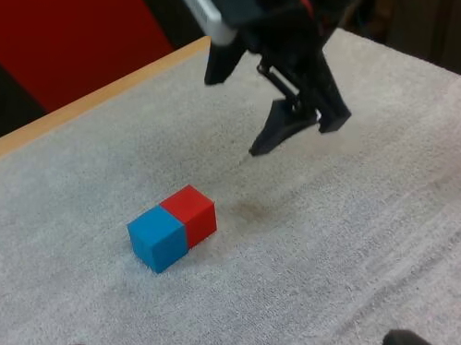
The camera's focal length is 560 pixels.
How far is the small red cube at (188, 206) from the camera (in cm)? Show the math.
Physical span ≈ 5.1 cm
Edge pixels: (178, 191), (208, 235)
Span in the image = sqrt((208 - 178)^2 + (235 - 191)^2) = 53 px
Depth = focal length * physical span / span in the image = 560 * 5.1 / 53 = 53.9 cm
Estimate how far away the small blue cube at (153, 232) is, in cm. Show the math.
Physical span ≈ 5.2 cm
Edge pixels: (141, 215), (175, 260)
Span in the image = sqrt((175 - 141)^2 + (260 - 215)^2) = 56 px
Depth = focal length * physical span / span in the image = 560 * 5.2 / 56 = 52.0 cm
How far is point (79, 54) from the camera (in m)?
1.021
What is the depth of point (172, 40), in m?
1.138
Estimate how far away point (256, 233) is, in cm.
53.6
